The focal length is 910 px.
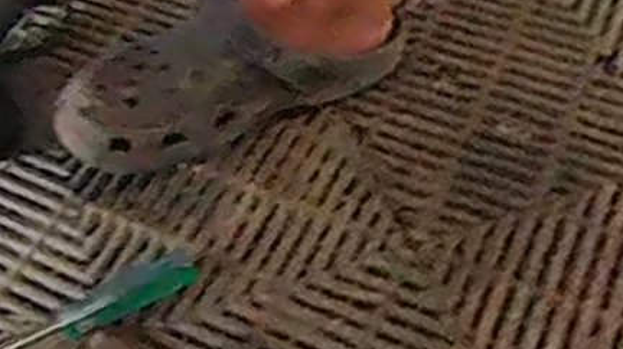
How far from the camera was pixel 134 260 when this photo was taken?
57.9 cm

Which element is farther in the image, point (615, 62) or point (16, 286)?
point (615, 62)

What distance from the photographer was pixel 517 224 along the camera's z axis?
0.596m

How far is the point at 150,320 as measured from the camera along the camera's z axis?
0.552m

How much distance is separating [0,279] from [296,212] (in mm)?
197

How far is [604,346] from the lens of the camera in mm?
542

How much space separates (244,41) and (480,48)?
0.657 ft

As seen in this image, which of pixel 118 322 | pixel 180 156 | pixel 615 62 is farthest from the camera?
pixel 615 62

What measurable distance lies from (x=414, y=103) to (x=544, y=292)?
0.554ft

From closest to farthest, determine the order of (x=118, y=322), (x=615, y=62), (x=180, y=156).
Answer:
1. (x=118, y=322)
2. (x=180, y=156)
3. (x=615, y=62)

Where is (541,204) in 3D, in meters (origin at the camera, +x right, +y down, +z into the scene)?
(0.150, 0.019, 0.605)

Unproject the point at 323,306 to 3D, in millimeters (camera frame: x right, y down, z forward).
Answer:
(7, 82, 567)

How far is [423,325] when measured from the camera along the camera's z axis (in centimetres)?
55.8

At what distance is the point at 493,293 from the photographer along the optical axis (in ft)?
1.863

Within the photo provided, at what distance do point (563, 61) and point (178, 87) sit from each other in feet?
0.951

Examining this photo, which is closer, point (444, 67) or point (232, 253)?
point (232, 253)

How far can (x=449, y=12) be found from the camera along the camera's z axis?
707mm

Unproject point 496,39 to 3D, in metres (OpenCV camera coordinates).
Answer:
(0.141, -0.103, 0.697)

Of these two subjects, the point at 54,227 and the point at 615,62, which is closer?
the point at 54,227

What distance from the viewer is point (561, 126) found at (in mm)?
646

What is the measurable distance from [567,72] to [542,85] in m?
0.023

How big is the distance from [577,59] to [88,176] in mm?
367

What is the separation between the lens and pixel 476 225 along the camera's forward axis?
0.598m
